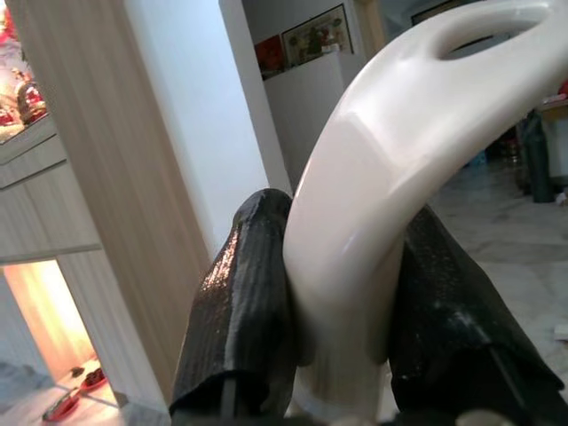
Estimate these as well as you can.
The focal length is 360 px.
| pixel 357,398 camera depth | 2.9 inches. |
| pixel 326,384 observed depth | 2.9 inches. |
| real distance pixel 211,410 to pixel 554,61 | 3.9 inches. |
